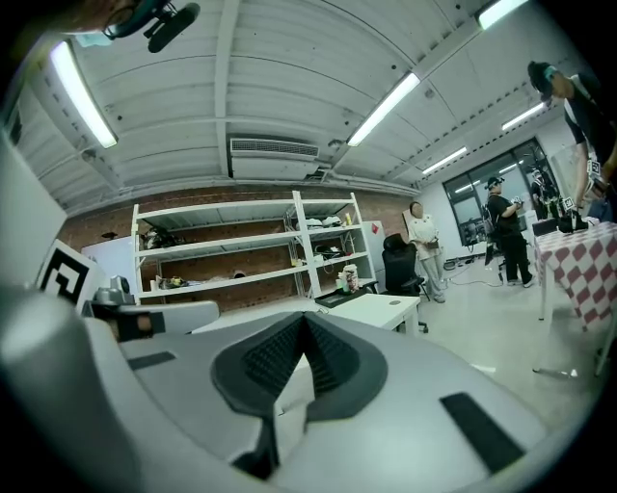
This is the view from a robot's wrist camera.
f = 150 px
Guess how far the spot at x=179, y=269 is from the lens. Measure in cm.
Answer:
Maybe 161.7 cm.
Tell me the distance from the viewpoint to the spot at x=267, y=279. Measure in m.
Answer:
Maybe 2.081 m.
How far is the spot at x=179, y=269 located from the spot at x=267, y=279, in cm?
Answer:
I'd say 128.0 cm.
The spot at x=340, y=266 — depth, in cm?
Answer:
Depth: 263.0 cm.
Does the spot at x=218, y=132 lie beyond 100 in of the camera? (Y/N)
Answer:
N
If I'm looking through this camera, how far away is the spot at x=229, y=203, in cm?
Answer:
The spot at x=229, y=203 sits about 148.0 cm away.
